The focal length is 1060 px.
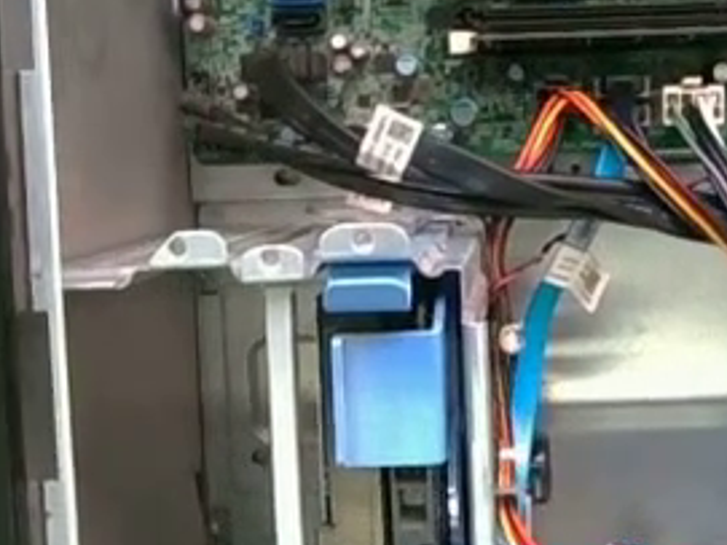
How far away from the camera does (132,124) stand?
305mm

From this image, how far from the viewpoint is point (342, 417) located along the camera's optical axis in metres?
0.211

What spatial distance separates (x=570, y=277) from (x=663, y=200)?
0.120ft

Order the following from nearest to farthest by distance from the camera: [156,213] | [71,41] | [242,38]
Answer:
1. [71,41]
2. [156,213]
3. [242,38]

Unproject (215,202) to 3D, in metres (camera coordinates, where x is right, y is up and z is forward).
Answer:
(-0.048, 0.024, 0.363)

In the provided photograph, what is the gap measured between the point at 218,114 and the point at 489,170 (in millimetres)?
86

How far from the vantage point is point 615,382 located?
1.181 ft

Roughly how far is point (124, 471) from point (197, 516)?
6.7 centimetres

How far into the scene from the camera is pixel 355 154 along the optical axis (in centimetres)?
28.2

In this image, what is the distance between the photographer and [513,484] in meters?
0.286

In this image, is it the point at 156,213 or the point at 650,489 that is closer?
the point at 156,213

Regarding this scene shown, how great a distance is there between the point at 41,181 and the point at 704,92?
192 millimetres

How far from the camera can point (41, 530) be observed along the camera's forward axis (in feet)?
0.691

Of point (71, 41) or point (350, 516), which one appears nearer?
point (350, 516)

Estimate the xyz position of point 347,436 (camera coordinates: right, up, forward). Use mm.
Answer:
(-3, -32, 212)

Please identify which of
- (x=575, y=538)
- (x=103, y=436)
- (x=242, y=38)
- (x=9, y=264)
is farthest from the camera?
(x=575, y=538)

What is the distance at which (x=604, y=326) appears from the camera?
358mm

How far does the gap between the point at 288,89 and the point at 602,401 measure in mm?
156

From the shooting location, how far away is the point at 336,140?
0.929ft

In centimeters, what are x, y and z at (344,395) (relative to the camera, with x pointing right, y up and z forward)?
(-0.3, -2.4, 21.2)

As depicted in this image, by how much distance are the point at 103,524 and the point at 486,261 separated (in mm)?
118

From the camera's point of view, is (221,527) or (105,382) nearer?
(105,382)

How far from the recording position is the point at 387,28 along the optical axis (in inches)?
13.34
